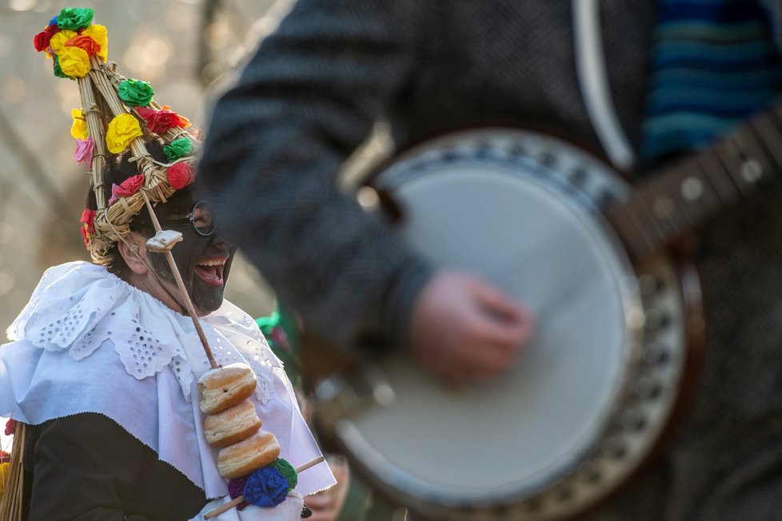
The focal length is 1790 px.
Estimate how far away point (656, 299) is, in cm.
181.0
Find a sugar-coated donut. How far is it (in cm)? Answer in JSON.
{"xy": [248, 455], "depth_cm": 281.2}
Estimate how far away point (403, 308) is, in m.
1.758
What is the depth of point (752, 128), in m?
1.841
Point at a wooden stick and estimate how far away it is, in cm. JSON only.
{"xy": [181, 288], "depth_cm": 291.0}
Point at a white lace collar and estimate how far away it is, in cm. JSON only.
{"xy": [137, 328], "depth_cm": 290.5}
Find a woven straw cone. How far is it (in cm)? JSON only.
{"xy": [152, 169], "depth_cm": 295.7}
